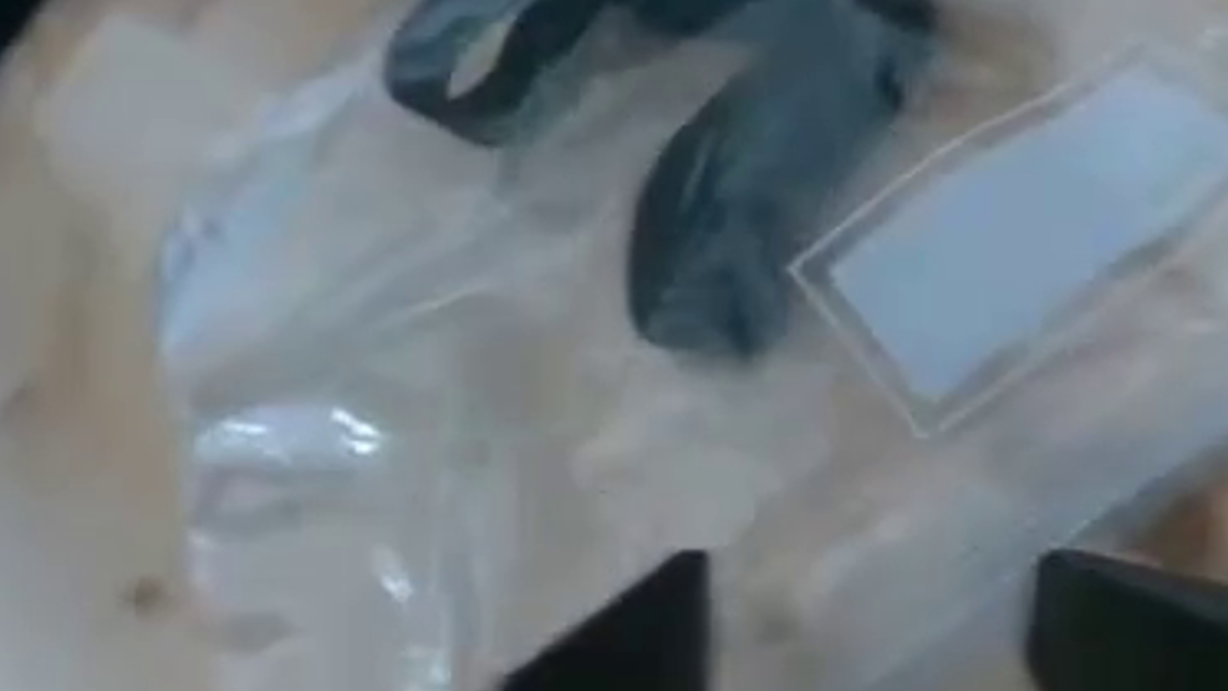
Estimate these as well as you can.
(1) Compute the real length of the white label located at <989, 251>. Answer in centimetres. A rough figure will do.
Solution: 5 cm
